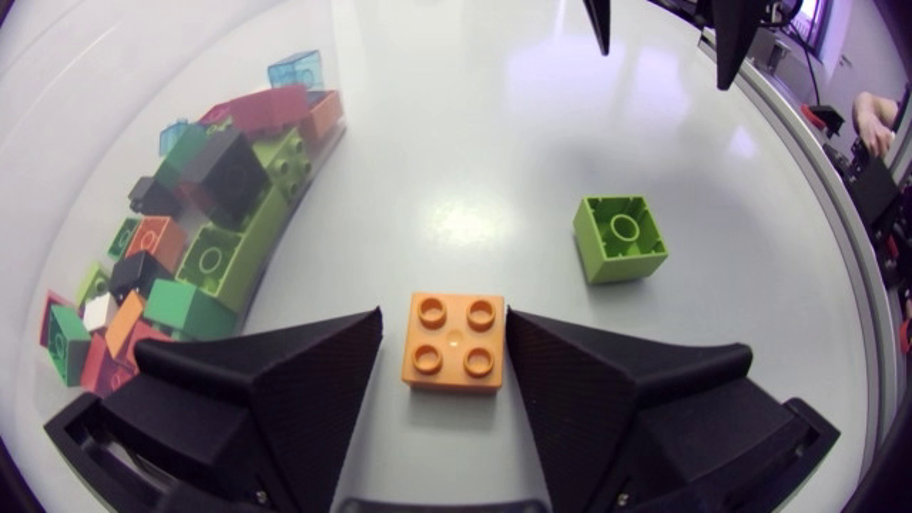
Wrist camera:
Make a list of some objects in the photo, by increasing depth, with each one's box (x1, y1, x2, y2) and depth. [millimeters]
- lime green toy brick: [154, 124, 208, 190]; 81 mm
- lime green toy brick: [142, 279, 237, 341]; 84 mm
- orange toy brick: [402, 292, 506, 392]; 99 mm
- black toy brick: [180, 128, 268, 229]; 101 mm
- lime green toy brick: [177, 187, 289, 312]; 109 mm
- lime green toy brick: [573, 197, 668, 284]; 115 mm
- red toy brick: [229, 84, 309, 138]; 120 mm
- translucent blue toy brick: [268, 50, 323, 90]; 135 mm
- lime green toy brick: [252, 127, 311, 202]; 139 mm

